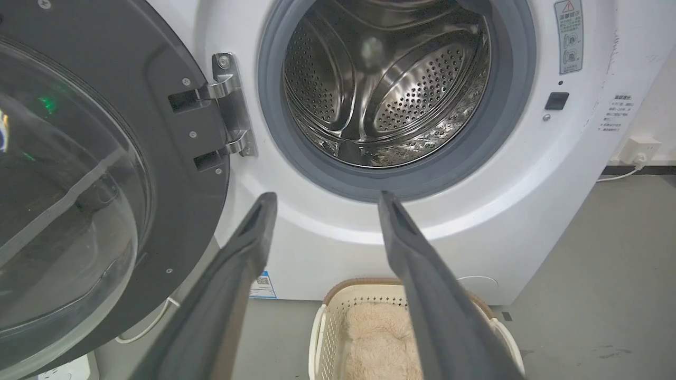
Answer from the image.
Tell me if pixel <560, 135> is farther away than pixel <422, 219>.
no
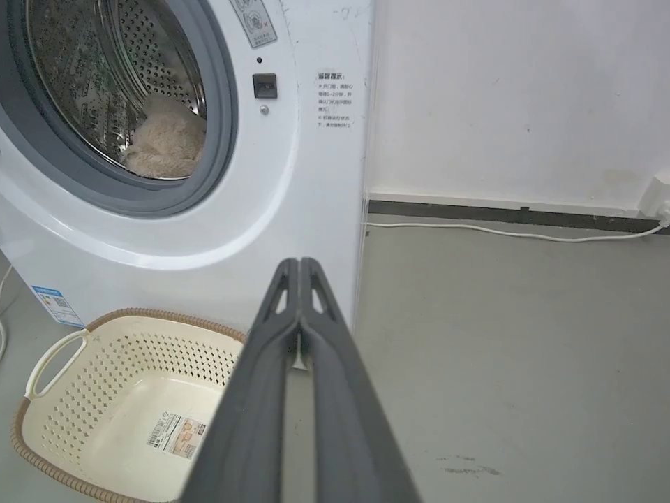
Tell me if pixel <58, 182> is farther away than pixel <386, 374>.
no
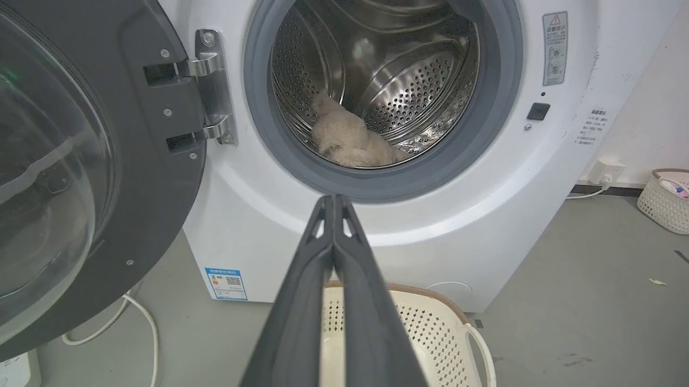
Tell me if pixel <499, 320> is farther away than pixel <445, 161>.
yes
